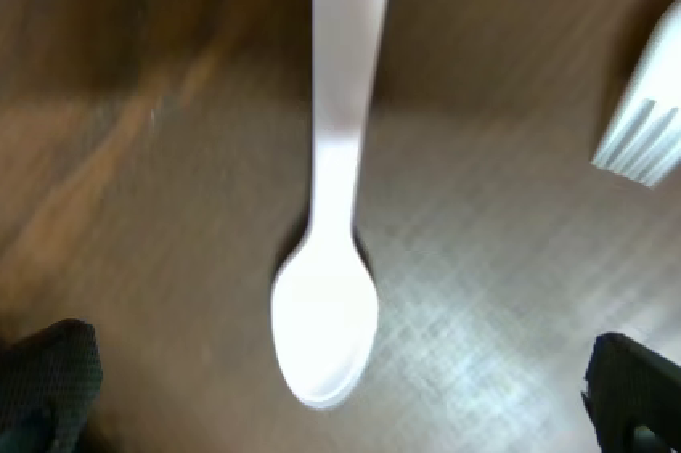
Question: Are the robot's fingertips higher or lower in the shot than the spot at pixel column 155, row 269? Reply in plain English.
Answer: The robot's fingertips are lower in the shot.

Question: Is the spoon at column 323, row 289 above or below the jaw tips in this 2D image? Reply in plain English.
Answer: In the 2D image, the spoon at column 323, row 289 is above the jaw tips.

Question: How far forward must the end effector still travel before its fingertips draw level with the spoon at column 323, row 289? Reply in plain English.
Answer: The forward offset of the spoon at column 323, row 289 from the gripper's fingertips along the tool axis is 6.7 centimeters.

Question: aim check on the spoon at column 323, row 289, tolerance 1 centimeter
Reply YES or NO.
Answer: NO

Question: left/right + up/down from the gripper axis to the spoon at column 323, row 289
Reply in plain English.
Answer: In the end effector's frame, pointing the fingers straight at the spoon at column 323, row 289 calls for a shift of 0.5 centimeters to the left and 3.2 centimeters down.

